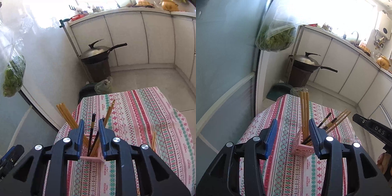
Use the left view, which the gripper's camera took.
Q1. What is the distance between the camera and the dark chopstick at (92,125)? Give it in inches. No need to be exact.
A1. 9in

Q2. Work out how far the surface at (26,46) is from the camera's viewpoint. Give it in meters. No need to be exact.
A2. 0.35m

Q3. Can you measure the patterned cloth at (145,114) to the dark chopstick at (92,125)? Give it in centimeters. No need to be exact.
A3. 25cm

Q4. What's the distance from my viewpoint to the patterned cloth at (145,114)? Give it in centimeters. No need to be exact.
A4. 35cm

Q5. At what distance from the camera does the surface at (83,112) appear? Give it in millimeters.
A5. 469mm

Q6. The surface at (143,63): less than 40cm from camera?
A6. No

